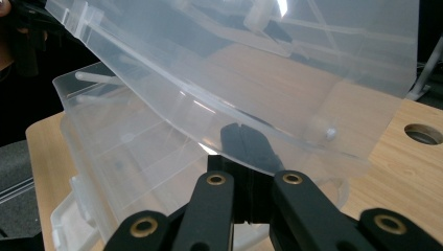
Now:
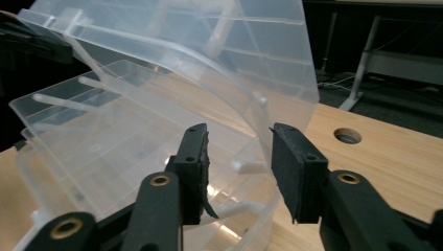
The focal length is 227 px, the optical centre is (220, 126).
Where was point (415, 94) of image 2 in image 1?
out of view
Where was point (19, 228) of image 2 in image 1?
[64, 189]
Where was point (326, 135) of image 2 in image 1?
[394, 130]
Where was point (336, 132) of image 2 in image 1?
[408, 128]
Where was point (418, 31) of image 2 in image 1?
out of view
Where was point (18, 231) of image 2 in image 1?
[63, 192]
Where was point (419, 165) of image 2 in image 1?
out of view
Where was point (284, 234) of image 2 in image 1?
hidden
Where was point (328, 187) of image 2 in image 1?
on the gripper
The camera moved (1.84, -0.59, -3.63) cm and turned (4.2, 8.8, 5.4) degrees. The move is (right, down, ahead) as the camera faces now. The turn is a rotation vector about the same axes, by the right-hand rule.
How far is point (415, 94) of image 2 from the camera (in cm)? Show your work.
Match in image 1: out of view, so can't triangulate
Depth: about 165.8 cm
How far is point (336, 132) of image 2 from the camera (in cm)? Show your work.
Match in image 1: (408, 128)
Lens distortion: small
Without the rotation = (408, 128) rotated by (-4.2, -8.8, -5.4) degrees = (356, 129)
Shift in x = 356 - 336 = 20 px
Pixels from centre = 356 - 220 = 136 px
Depth = (focal length * move right - pixels from centre * move ahead) / shift = (227 * 1.84 - 136 * (-3.63)) / 20 = (417.68 - (-493.68)) / 20 = 911.36 / 20 = 45.6 cm
